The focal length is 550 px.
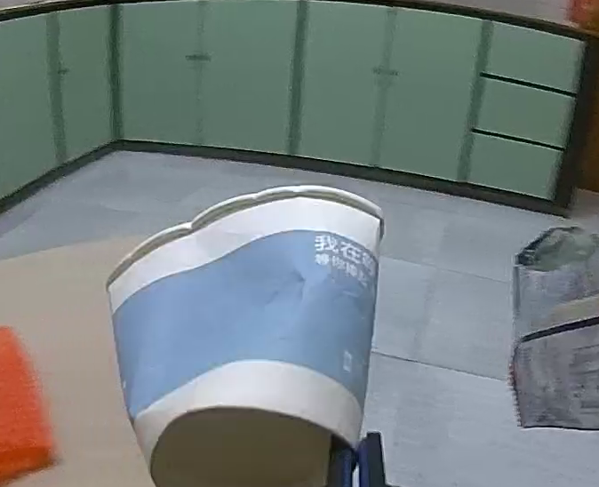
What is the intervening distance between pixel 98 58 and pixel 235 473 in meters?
2.53

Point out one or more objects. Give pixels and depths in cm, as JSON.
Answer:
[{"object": "orange textured sponge", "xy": [0, 418], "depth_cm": 27.9}]

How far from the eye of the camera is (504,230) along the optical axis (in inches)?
73.89

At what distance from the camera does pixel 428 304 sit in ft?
4.62

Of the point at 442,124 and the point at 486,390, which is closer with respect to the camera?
the point at 486,390

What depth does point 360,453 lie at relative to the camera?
0.11 m

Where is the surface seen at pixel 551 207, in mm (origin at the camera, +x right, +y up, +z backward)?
(1014, 169, -2058)

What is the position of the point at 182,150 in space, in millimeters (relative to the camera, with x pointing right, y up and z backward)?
(-546, 440, -2498)

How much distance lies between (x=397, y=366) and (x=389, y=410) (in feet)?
0.48

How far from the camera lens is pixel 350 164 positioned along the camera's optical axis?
89.42 inches

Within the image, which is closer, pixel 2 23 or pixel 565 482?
pixel 565 482

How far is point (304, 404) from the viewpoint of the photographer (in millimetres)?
107

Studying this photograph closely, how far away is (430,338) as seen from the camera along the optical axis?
4.145 ft

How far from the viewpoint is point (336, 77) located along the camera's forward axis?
7.021 ft

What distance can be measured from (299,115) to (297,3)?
47.5cm

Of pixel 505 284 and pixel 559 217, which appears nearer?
pixel 505 284

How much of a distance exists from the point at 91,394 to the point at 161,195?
179.9 cm

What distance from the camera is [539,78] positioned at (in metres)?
1.88
